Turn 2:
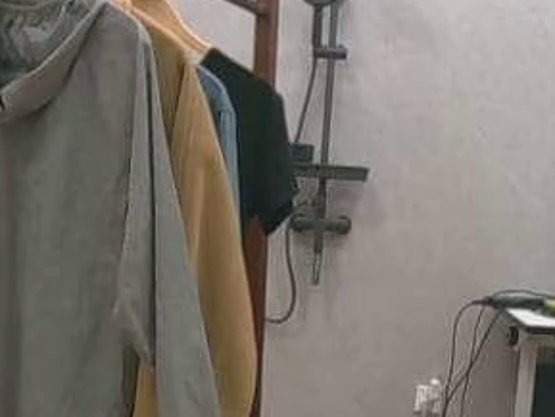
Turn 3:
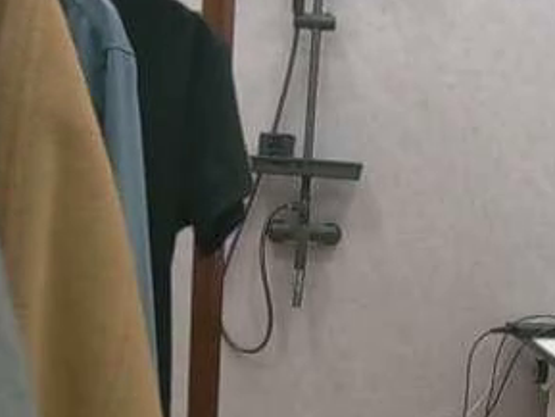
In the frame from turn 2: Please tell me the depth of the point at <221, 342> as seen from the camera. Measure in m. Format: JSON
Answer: {"answer_m": 1.0}
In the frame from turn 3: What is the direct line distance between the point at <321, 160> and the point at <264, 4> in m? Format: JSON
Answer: {"answer_m": 0.4}
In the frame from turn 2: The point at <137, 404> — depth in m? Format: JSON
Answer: {"answer_m": 0.9}
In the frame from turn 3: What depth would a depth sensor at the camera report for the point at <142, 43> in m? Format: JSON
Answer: {"answer_m": 0.8}
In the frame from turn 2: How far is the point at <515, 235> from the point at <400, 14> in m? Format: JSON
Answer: {"answer_m": 0.8}
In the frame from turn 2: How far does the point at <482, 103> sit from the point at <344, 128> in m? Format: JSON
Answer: {"answer_m": 0.5}
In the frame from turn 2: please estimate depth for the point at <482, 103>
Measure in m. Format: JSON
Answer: {"answer_m": 2.4}
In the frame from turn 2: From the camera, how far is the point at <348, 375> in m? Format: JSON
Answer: {"answer_m": 2.5}
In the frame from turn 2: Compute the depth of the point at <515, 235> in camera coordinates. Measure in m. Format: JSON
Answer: {"answer_m": 2.4}
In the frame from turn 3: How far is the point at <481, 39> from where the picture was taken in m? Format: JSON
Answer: {"answer_m": 2.0}
